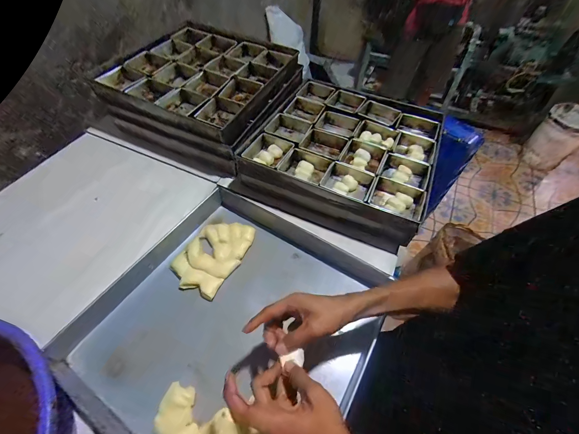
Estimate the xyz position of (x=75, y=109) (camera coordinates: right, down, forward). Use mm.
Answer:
(-922, -465, 1131)

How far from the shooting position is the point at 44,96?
105.0 cm

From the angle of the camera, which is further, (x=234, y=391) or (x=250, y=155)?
(x=250, y=155)

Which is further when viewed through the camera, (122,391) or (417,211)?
(417,211)

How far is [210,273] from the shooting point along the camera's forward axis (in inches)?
22.01

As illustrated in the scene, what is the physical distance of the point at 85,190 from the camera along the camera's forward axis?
0.76 meters

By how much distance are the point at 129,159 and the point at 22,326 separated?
1.591ft

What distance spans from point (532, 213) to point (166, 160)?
2.29 meters

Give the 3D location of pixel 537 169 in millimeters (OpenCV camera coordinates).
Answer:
(1885, -358, 1993)

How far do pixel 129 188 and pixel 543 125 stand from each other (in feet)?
7.88

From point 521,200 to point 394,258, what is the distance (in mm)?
1874

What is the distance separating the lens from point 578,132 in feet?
5.20

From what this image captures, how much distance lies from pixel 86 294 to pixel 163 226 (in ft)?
0.88

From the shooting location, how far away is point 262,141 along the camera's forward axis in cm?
68.7

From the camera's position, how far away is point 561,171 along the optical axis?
6.379 feet

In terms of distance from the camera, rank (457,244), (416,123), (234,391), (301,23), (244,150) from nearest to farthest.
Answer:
(234,391) → (244,150) → (416,123) → (457,244) → (301,23)

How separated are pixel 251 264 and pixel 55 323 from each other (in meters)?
0.55

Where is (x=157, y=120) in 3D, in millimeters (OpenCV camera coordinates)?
(-360, -262, 714)

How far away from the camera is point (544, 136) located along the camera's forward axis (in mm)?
1753

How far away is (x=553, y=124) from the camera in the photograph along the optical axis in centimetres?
173.0

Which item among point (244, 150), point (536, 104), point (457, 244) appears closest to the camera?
point (244, 150)

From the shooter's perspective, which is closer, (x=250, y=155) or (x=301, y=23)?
(x=250, y=155)

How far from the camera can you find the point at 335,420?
28.2 cm
